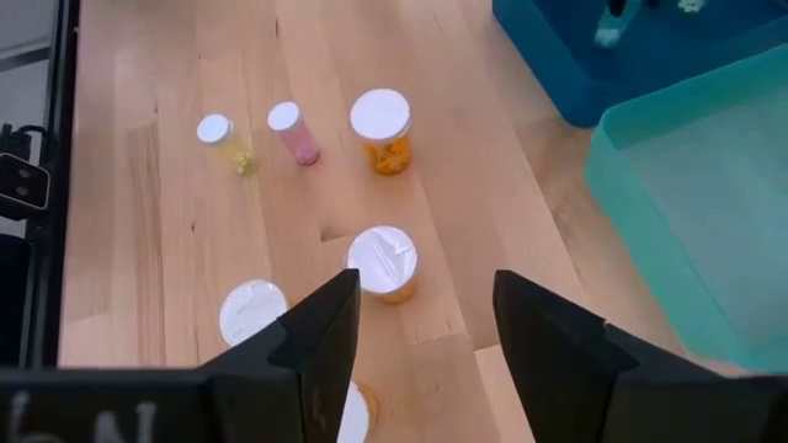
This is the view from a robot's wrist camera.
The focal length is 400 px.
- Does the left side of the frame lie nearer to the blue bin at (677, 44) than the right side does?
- no
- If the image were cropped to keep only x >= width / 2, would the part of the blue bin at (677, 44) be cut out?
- no
